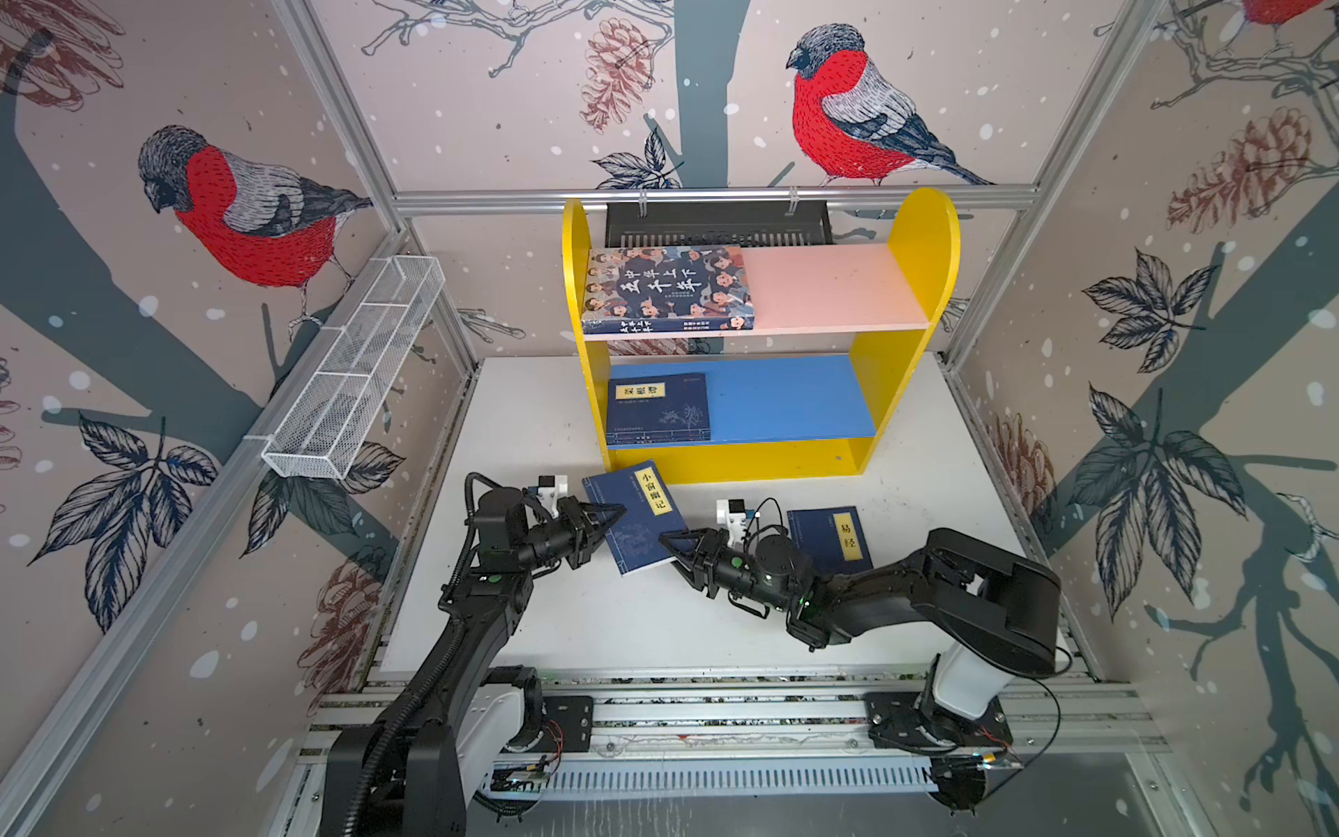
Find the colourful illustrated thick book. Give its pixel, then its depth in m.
(631, 289), 0.723 m
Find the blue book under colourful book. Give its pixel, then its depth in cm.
(650, 409), 92.8 cm
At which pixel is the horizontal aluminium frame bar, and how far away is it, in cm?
(967, 194), 93.7 cm
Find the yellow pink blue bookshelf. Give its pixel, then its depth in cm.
(833, 342), 125.2 cm
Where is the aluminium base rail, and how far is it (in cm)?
(660, 739), 73.5 cm
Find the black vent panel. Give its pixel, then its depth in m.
(663, 224), 0.955 m
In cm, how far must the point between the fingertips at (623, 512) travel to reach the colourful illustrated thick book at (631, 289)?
34.5
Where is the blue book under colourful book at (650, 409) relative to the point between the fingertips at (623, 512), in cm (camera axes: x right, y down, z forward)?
3.4, -16.1, 12.6
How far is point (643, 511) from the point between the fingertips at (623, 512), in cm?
3.2
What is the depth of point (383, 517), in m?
0.942
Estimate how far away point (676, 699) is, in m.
0.775
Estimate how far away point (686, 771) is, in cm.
71.2
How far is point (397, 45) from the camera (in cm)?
77.4
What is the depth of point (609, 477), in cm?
84.9
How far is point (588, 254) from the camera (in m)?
0.773
